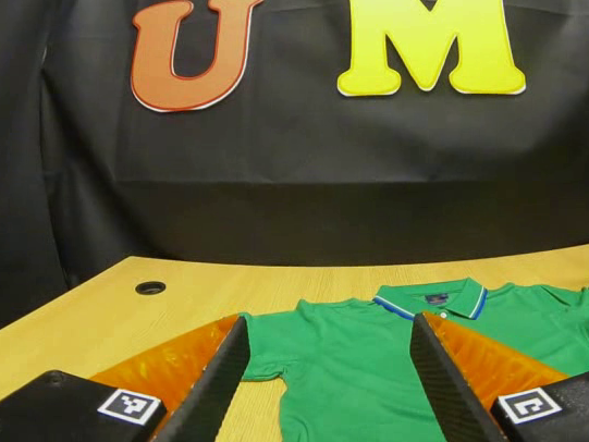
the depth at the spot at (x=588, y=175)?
About 18.6 in.

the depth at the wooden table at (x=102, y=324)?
About 16.1 in.

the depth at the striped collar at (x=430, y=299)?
About 18.0 in.

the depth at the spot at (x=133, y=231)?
About 27.3 in.

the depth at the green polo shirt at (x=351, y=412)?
About 10.0 in.

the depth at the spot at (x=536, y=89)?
About 17.9 in.

